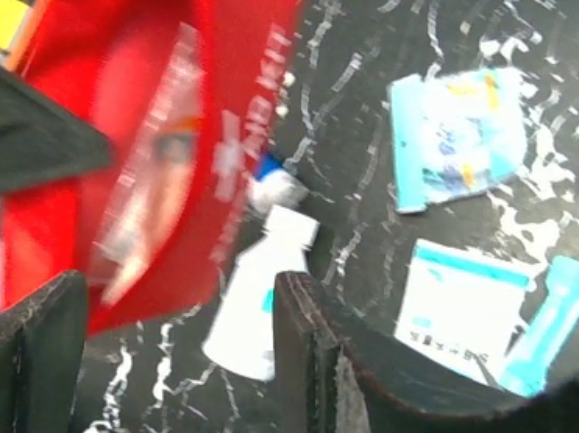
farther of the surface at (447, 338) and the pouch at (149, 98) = The surface at (447, 338).
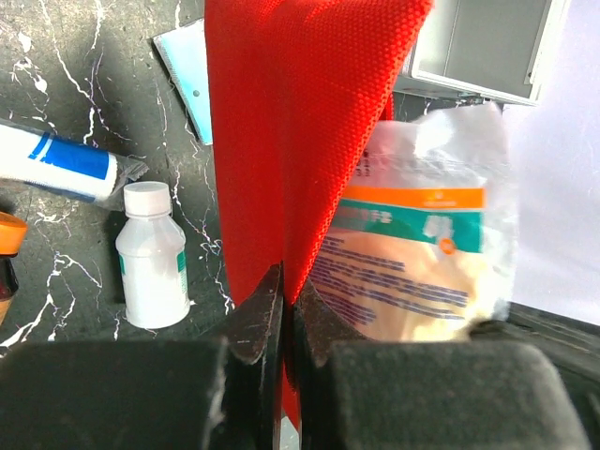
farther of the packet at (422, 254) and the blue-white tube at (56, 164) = The blue-white tube.
